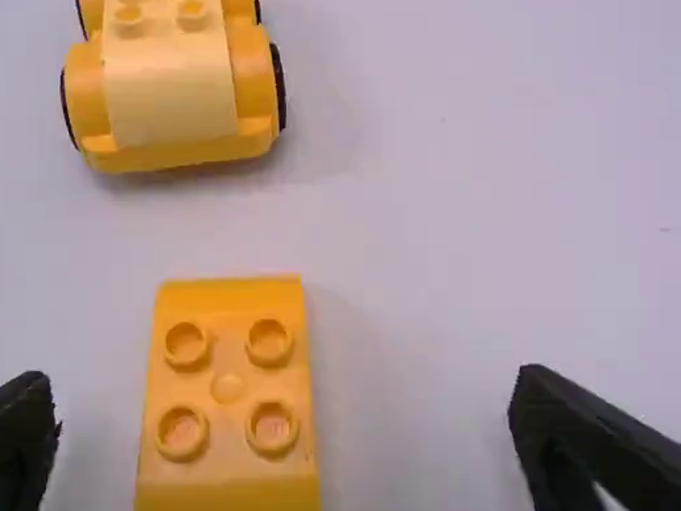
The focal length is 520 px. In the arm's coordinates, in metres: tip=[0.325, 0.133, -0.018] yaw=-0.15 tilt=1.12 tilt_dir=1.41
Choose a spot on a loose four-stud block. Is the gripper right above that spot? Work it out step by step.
Loose four-stud block: at (228, 415)
Spot straight below the gripper: (285, 398)
Error right in the picture ≈ -0.011 m
Error up in the picture ≈ -0.004 m
Picture right, in the arm's axes = (cos(yaw), sin(yaw)) = (cos(-0.15), sin(-0.15)) = (0.989, -0.149)
Picture up, in the arm's axes = (-sin(yaw), cos(yaw)) = (0.149, 0.989)
Move = error right * picture right + error up * picture up = -0.011 * (0.989, -0.149) + (-0.004) * (0.149, 0.989) = (-0.011, -0.002) m
New position = tip + move = (0.325, 0.133) + (-0.011, -0.002) = (0.314, 0.131) m
Length of the move = sqrt((-0.011)^2 + (-0.002)^2) = 0.011 m
Lined up (within 0.02 m)? 0.011 < 0.02, so yes
